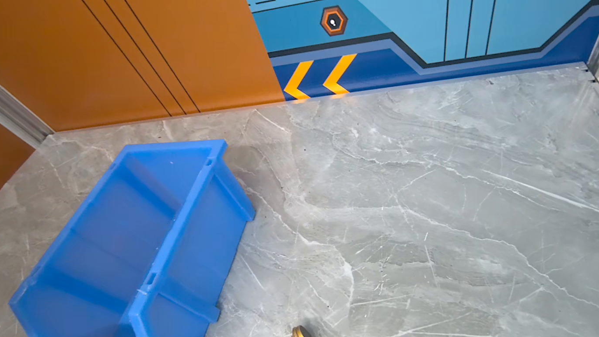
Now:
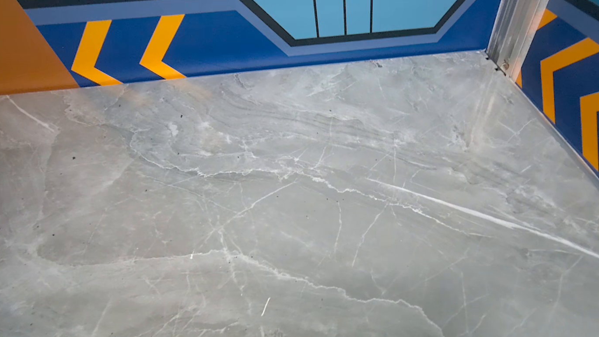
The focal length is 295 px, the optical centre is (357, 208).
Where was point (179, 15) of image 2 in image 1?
[353, 54]
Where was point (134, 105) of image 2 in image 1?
[327, 116]
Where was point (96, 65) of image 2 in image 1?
[298, 87]
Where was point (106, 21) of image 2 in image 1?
[310, 61]
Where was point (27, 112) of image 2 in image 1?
[270, 120]
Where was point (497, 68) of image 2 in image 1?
[594, 79]
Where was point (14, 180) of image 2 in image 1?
[279, 161]
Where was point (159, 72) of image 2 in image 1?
[333, 90]
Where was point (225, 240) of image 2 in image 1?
[398, 201]
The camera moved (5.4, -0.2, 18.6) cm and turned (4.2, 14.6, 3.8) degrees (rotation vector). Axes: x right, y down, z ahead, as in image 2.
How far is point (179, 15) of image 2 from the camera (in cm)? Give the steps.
In image 1: (353, 54)
Lens distortion: small, but non-square pixels can throw off triangulation
Depth by eye ≈ 35.9 cm
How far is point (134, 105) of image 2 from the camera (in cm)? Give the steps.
In image 1: (327, 116)
Lens distortion: small, but non-square pixels can throw off triangulation
Depth by eye ≈ 33.5 cm
